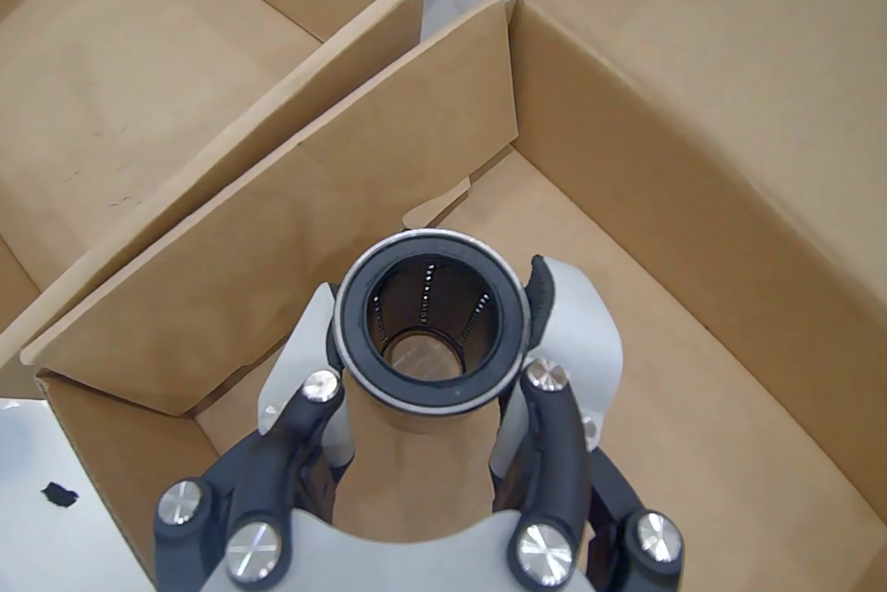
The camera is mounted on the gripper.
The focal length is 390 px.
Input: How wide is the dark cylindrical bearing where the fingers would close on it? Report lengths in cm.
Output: 5
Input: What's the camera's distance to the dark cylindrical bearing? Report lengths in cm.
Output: 12
